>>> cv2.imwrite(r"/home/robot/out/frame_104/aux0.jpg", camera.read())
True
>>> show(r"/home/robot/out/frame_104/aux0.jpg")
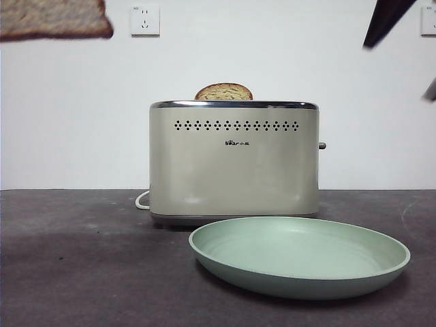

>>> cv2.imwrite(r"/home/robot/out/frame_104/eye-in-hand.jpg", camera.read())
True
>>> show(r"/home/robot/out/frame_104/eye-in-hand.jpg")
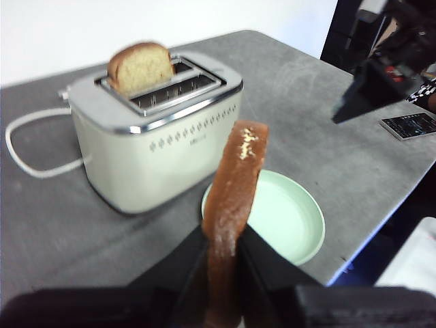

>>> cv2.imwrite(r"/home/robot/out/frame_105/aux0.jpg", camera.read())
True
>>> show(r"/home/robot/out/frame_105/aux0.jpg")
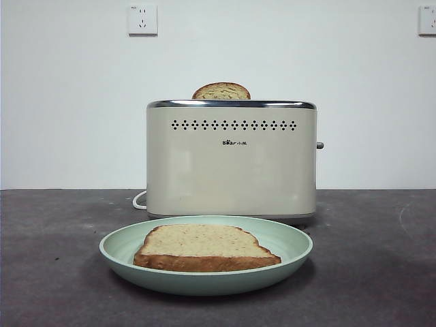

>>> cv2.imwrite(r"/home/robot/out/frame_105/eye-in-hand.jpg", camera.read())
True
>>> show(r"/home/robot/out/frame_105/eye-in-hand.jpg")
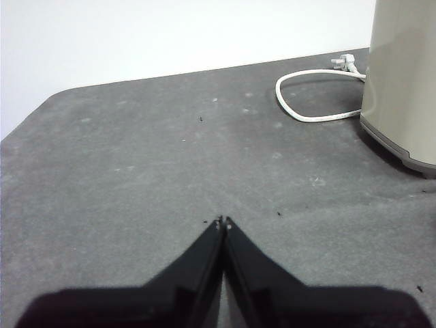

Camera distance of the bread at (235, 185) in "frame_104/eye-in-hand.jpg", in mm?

111 mm

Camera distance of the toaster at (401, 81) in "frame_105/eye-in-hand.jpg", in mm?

305 mm

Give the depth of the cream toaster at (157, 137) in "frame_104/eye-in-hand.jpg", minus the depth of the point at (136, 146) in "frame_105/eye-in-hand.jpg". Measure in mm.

-65 mm

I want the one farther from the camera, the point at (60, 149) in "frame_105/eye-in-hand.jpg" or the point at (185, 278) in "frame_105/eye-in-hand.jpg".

the point at (60, 149) in "frame_105/eye-in-hand.jpg"

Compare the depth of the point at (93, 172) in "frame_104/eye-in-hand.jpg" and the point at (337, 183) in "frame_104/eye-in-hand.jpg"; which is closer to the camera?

the point at (93, 172) in "frame_104/eye-in-hand.jpg"

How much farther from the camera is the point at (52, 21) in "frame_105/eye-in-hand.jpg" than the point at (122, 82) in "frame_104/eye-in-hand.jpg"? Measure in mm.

231 mm

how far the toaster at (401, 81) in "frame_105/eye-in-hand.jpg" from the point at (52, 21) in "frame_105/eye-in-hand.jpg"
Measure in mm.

688 mm

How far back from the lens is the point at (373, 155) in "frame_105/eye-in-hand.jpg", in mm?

372 mm

